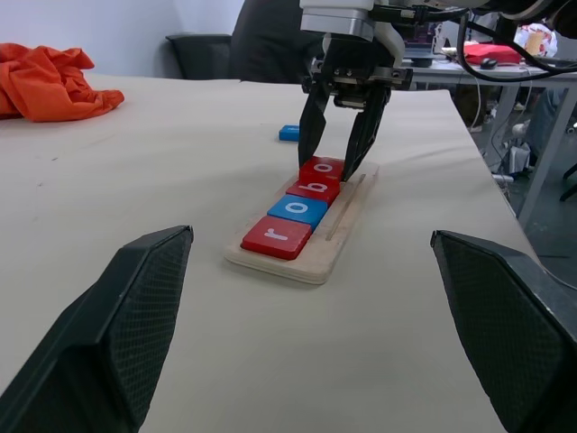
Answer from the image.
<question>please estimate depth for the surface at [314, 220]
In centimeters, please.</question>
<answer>21.7 cm.</answer>
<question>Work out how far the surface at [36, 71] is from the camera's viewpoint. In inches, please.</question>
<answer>16.8 in from the camera.</answer>
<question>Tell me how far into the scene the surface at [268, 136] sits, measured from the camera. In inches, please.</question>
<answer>I'd estimate 16.3 in.</answer>
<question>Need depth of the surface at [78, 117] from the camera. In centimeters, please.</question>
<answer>Roughly 46.8 cm from the viewpoint.</answer>
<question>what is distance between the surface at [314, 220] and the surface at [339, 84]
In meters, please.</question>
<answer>Just about 0.107 m.</answer>
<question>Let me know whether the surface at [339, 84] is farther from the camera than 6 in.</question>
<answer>Yes</answer>
